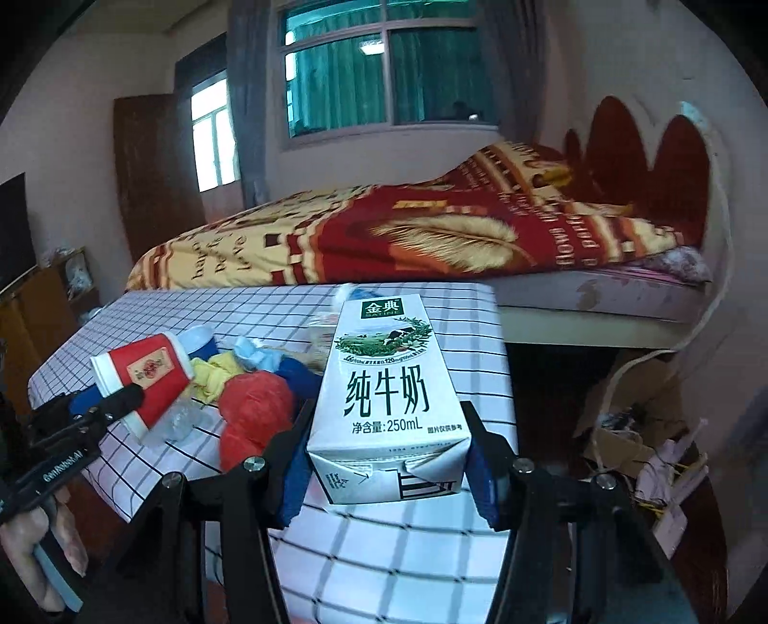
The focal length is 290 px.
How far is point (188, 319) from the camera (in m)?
0.531
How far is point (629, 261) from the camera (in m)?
0.494
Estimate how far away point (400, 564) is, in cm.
15.8
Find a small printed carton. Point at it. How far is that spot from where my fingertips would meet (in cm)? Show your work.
Where the fingertips would meet: at (390, 412), depth ≈ 12.9 cm
Small printed carton: at (390, 434), depth ≈ 9.1 cm
Forward = object depth - fingertip depth = 9.1 - 12.9 = -3.8 cm
Right of the fingertips ≈ 0.0 cm
Down from the fingertips ≈ -0.3 cm
Distance = √(forward² + right² + down²) = √((-3.8)² + 0.0² + (-0.3)²) = 3.8 cm
